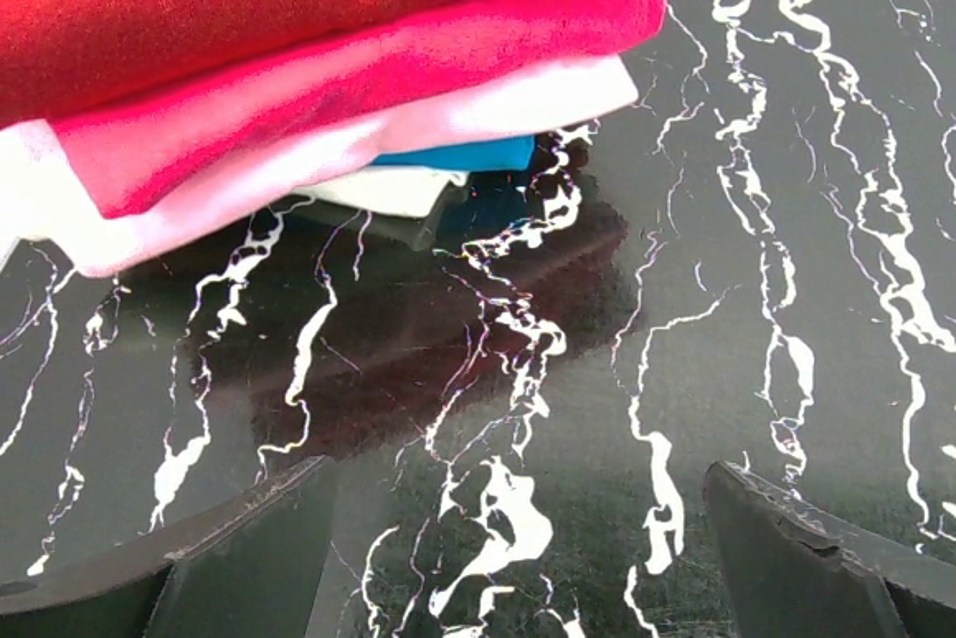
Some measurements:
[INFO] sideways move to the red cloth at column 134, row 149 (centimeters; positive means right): -11.4
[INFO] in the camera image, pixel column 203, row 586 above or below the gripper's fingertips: below
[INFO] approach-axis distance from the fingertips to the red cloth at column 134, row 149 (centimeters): 9.3
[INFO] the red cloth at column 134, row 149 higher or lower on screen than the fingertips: higher
